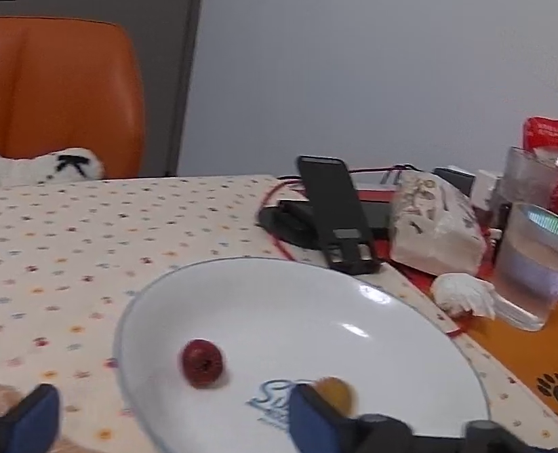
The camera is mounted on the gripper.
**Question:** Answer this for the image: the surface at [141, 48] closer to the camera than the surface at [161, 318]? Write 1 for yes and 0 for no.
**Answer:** 0

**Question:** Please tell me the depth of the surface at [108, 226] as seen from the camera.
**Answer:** About 42.6 cm.

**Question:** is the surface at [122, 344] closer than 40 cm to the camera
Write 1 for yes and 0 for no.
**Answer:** 1

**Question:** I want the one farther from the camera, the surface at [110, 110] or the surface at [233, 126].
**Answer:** The surface at [233, 126].

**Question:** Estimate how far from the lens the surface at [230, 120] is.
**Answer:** About 162.0 cm.

